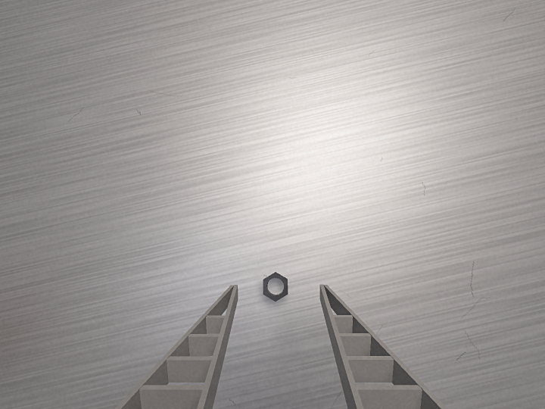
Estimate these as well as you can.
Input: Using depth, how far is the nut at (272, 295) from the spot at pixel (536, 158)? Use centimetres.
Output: ~16 cm.
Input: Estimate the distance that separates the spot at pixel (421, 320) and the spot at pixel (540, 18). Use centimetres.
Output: ~19 cm.
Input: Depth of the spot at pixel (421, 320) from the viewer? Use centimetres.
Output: ~16 cm.
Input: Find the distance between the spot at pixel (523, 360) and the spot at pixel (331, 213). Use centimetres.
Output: ~12 cm.
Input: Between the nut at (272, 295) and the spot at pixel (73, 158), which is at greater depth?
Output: The spot at pixel (73, 158).
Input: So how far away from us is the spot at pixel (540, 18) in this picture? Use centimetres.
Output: ~19 cm.
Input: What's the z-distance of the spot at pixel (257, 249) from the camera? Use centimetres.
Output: ~17 cm.
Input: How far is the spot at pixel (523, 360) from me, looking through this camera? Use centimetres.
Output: ~16 cm.
